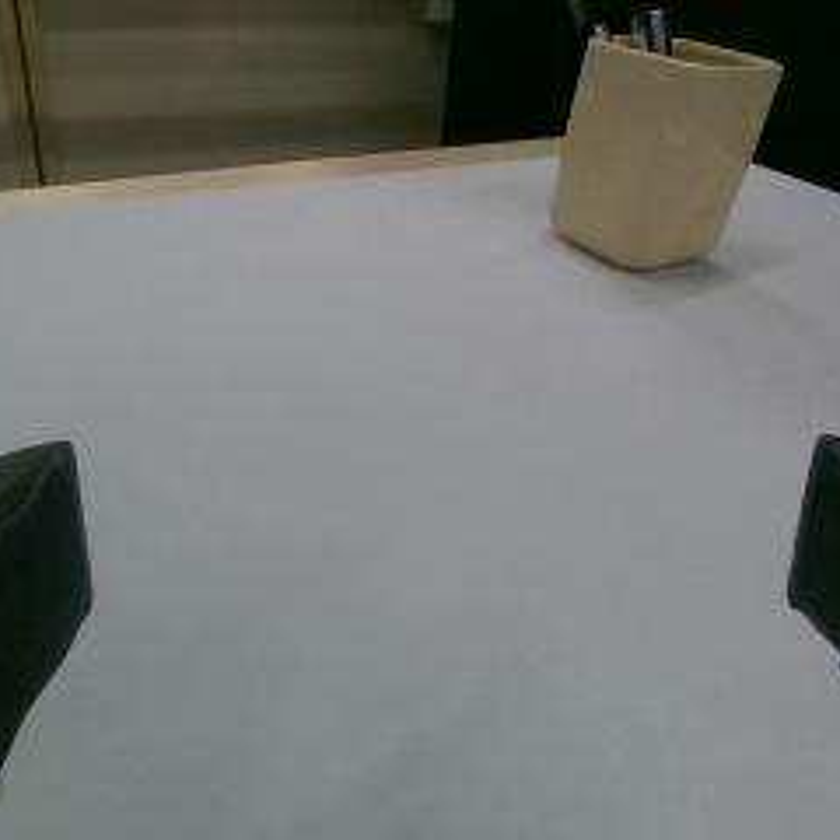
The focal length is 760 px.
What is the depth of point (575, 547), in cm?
23.9
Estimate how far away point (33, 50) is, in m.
1.33
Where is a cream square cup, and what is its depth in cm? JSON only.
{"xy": [666, 127], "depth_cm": 37.7}
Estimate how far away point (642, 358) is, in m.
0.34
